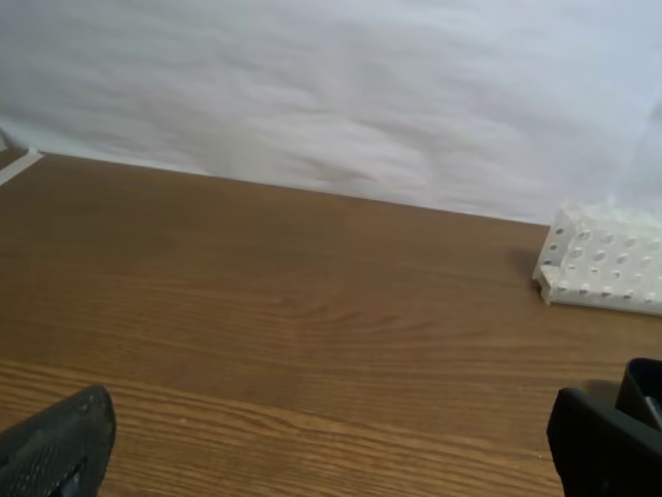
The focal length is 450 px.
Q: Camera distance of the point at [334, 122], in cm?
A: 59.2cm
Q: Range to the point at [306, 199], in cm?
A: 61.3cm
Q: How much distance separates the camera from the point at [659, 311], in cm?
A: 45.2cm
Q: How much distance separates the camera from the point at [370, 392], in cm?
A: 32.8cm
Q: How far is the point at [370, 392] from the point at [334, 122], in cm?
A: 38.0cm
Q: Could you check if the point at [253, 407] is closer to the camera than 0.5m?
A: yep
